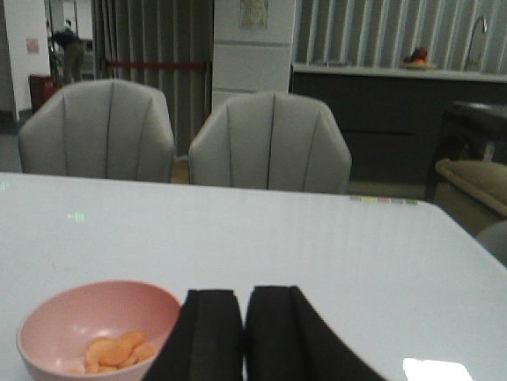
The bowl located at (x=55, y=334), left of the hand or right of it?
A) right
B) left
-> B
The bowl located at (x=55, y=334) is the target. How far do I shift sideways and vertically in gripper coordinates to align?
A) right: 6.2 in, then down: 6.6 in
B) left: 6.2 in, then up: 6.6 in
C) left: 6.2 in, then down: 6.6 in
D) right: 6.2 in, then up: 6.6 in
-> C
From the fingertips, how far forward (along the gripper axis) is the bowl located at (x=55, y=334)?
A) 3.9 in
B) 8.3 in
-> B
